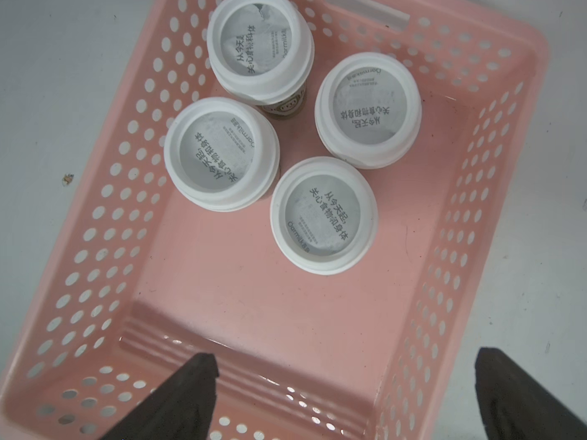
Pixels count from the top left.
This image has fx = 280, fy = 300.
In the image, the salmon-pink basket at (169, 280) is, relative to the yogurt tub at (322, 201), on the left.
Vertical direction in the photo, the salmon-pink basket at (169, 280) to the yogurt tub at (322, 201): up.
